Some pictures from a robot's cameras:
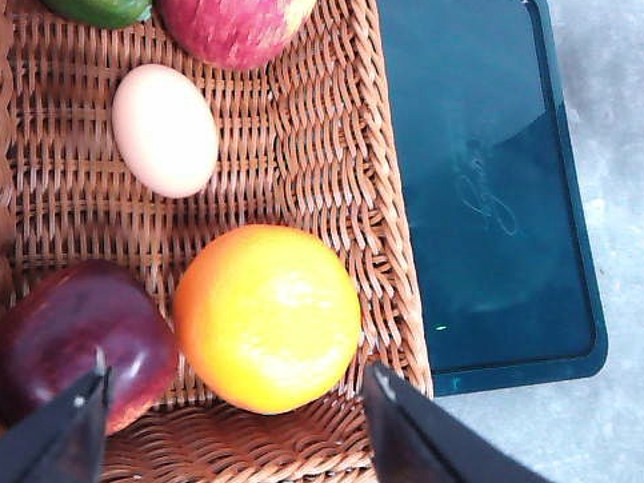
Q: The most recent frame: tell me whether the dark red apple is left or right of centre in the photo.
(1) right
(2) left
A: 2
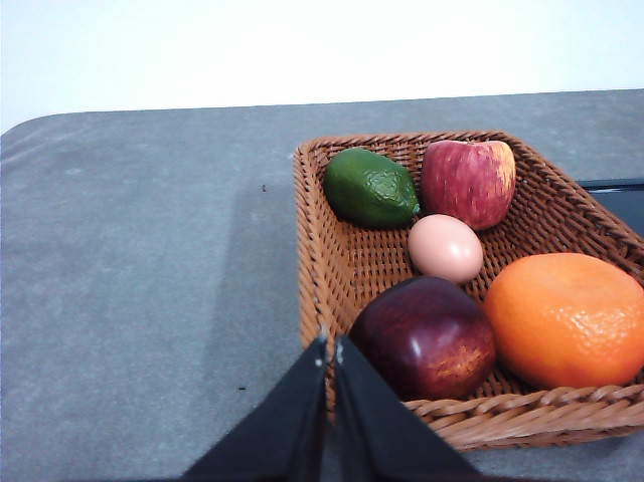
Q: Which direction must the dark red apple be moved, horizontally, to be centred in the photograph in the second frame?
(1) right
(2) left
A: 2
